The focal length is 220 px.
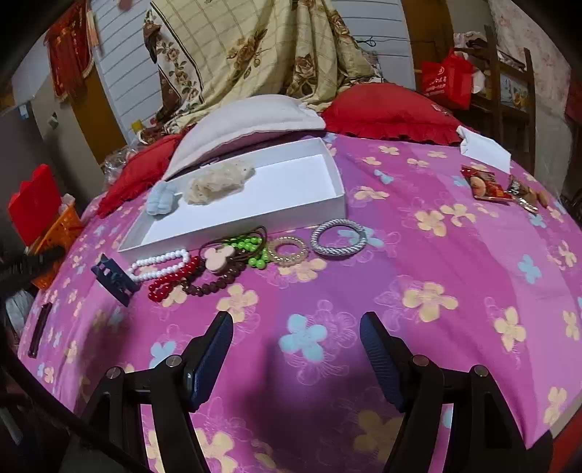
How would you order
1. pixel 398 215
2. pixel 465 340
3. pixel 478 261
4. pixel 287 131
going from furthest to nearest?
1. pixel 287 131
2. pixel 398 215
3. pixel 478 261
4. pixel 465 340

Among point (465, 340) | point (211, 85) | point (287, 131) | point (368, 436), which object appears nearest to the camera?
point (368, 436)

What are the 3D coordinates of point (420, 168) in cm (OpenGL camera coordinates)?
(19.7, 14.0, -28.8)

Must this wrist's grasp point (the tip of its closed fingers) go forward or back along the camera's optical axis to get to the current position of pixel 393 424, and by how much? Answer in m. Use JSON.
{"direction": "back", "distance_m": 0.025}

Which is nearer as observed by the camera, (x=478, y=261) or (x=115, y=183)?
(x=478, y=261)

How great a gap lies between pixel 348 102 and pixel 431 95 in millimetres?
790

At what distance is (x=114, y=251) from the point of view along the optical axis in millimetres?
338

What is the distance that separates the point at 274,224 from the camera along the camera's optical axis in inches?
9.65

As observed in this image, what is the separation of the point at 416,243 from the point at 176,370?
8.53 inches

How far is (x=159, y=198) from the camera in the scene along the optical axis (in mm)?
336

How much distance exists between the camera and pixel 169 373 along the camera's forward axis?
65 mm

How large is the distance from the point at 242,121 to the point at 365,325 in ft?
1.659

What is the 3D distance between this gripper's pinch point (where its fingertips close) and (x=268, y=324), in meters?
0.056

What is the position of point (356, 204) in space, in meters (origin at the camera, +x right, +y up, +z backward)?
(0.075, 0.064, -0.254)

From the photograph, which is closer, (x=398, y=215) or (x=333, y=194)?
(x=398, y=215)

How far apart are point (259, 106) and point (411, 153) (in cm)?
36.8

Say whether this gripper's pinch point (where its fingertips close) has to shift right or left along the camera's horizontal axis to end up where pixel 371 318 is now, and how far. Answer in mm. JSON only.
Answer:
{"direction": "right", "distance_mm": 38}

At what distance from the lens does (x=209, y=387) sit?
7.4 cm

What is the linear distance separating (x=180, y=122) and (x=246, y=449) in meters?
1.082

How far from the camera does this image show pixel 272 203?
0.968ft

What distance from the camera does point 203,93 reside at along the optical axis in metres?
0.780

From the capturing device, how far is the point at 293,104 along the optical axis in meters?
0.476

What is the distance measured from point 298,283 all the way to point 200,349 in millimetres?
126

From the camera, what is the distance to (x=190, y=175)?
396 mm

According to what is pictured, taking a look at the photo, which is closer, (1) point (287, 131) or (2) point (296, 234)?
(2) point (296, 234)

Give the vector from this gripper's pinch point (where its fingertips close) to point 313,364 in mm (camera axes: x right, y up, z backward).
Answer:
(14, -39, -18)

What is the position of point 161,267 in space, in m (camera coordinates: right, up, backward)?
(-0.178, -0.011, -0.266)
